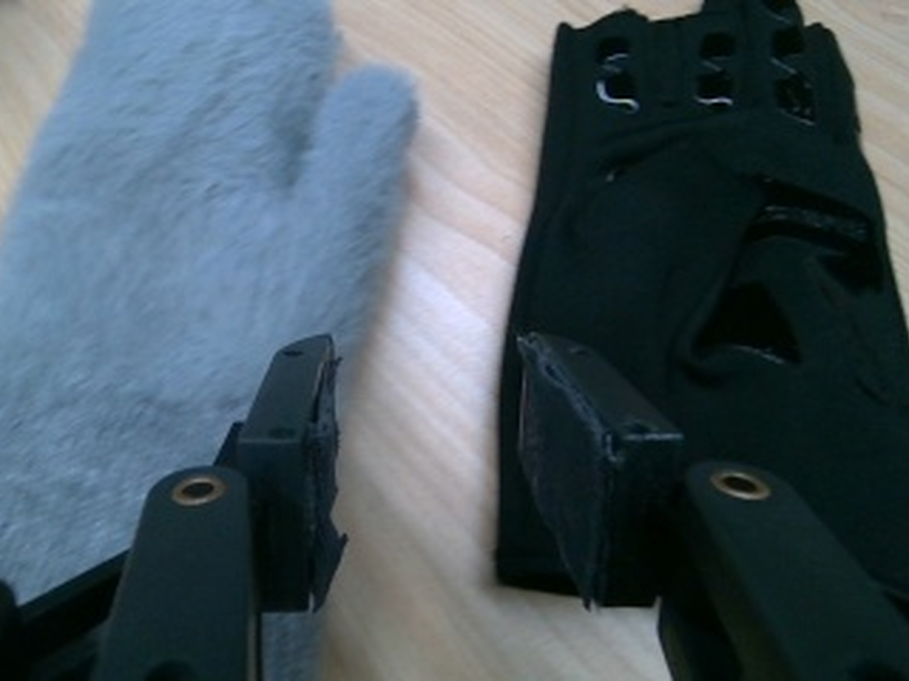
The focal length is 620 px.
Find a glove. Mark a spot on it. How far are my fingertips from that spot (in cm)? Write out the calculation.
Where the fingertips would meet: at (425, 376), depth ~ 11.2 cm
Glove: at (705, 268), depth ~ 15.7 cm
Forward = object depth - fingertip depth = 15.7 - 11.2 = 4.5 cm
Right of the fingertips ~ 7.5 cm
Down from the fingertips ~ -2.5 cm
Distance = sqrt(forward**2 + right**2 + down**2) = sqrt(4.5**2 + 7.5**2 + (-2.5)**2) = 9.1 cm
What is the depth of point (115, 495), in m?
0.106
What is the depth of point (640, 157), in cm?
17.5
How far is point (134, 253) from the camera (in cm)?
13.8
